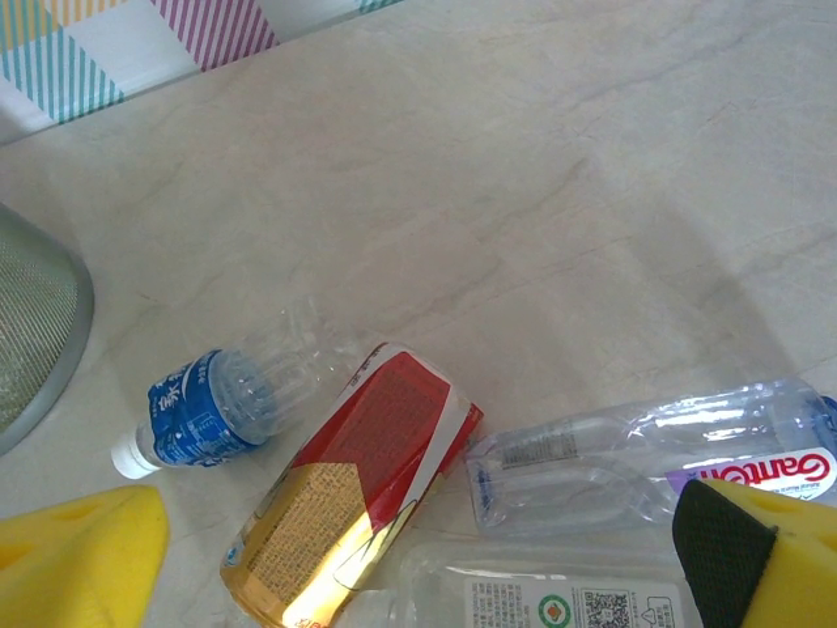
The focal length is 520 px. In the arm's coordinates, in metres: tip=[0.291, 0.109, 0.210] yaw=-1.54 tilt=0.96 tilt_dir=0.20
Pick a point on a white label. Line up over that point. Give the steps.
White label: pixel (498, 602)
Where the gripper would land: (506, 551)
Error right in the picture ≈ -0.005 m
Error up in the picture ≈ -0.019 m
Picture right, in the arm's axes = (cos(yaw), sin(yaw)) = (cos(-1.54), sin(-1.54)) = (0.031, -1.000)
Picture up, in the arm's axes = (-sin(yaw), cos(yaw)) = (1.000, 0.031)
Move = error right × picture right + error up × picture up = -0.005 × (0.031, -1.000) + (-0.019) × (1.000, 0.031) = (-0.019, 0.004) m
Target = tip + move = (0.291, 0.109) + (-0.019, 0.004) = (0.272, 0.113) m
Distance to move = √((-0.019)² + 0.004²) = 0.019 m
Lined up before moving (within 0.02 m)? 0.019 < 0.02, so yes
